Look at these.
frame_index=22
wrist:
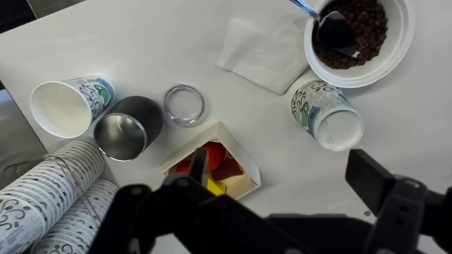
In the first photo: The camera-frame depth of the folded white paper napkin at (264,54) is 43.4 centimeters.
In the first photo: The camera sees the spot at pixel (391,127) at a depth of 48.0 centimeters.
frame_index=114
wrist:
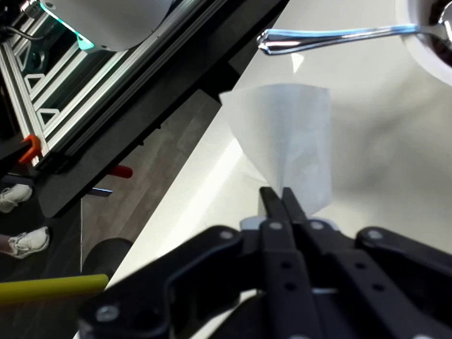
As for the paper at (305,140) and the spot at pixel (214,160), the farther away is the spot at pixel (214,160).
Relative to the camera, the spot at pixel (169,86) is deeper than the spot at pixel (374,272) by 36.0 centimeters.
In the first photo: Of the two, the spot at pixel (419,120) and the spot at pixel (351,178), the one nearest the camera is the spot at pixel (351,178).
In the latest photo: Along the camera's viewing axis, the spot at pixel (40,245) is 173.4 centimeters out.
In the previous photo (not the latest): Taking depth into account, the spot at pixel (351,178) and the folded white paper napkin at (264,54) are 32.0 centimeters apart.
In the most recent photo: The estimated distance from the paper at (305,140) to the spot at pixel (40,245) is 187.8 centimeters.
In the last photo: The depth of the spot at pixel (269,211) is 14.2 centimeters.
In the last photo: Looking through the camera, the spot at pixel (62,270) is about 167.2 centimeters away.
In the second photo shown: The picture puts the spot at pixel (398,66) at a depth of 28.7 centimeters.
